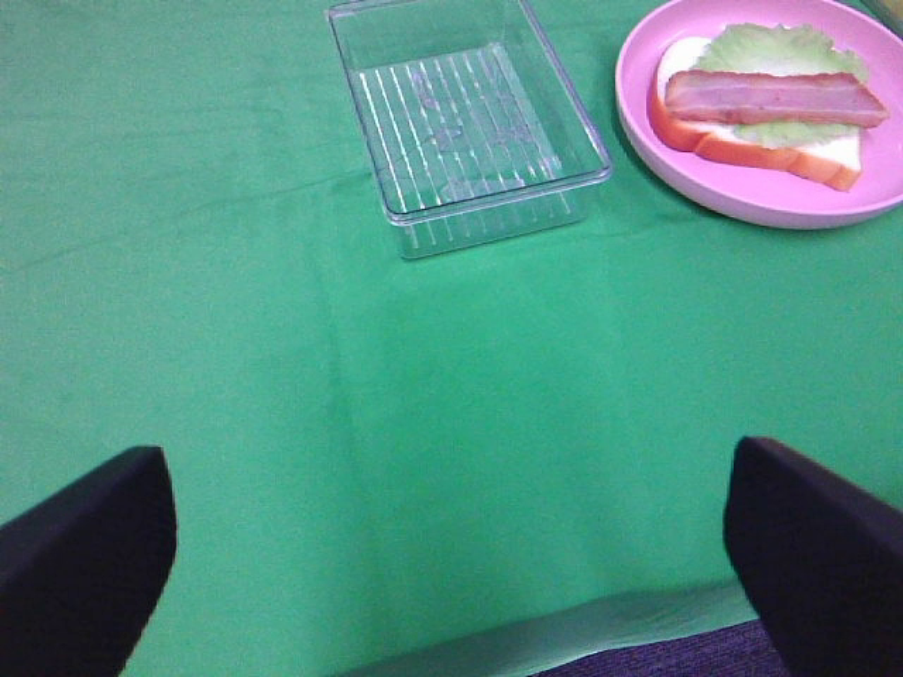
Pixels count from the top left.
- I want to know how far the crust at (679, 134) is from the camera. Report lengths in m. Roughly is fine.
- about 0.45 m
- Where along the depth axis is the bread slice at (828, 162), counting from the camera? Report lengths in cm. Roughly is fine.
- about 43 cm
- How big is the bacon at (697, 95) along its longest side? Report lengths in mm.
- about 131 mm
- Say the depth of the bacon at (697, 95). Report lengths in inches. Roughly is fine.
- about 17 in
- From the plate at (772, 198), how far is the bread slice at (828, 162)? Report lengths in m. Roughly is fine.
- about 0.04 m
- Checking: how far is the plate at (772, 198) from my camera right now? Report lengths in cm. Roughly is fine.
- about 44 cm
